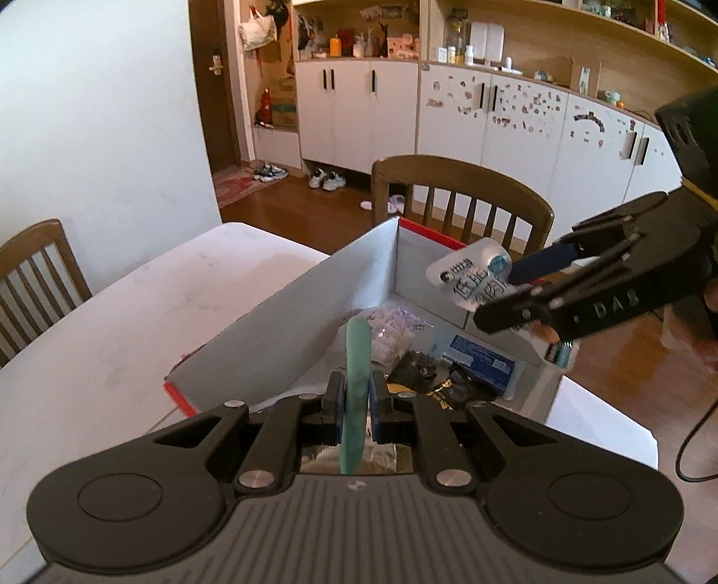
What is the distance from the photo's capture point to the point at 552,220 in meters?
0.610

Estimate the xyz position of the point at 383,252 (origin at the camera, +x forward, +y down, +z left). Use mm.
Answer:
(360, -52, -29)

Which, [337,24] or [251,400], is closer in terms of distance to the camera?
[251,400]

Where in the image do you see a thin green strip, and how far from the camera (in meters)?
(358, 360), 0.128 meters

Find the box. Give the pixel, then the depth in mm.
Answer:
(287, 324), 282 mm

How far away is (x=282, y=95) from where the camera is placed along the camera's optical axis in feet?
7.281

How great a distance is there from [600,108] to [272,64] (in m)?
2.450

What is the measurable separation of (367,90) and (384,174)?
1416 mm

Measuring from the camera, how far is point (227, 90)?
2366 millimetres

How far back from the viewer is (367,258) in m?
0.339

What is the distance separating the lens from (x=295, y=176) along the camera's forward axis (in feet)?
8.651

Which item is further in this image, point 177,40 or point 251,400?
point 177,40

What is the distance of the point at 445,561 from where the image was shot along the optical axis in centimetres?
3.8

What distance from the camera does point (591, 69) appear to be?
111.4cm

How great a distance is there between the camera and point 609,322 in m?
0.106

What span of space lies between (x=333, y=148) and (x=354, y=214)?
554mm

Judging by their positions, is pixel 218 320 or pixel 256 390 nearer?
pixel 256 390

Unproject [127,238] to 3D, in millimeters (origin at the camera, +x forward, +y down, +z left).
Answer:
(967, -218, 807)

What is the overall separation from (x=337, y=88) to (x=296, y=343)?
2148 millimetres
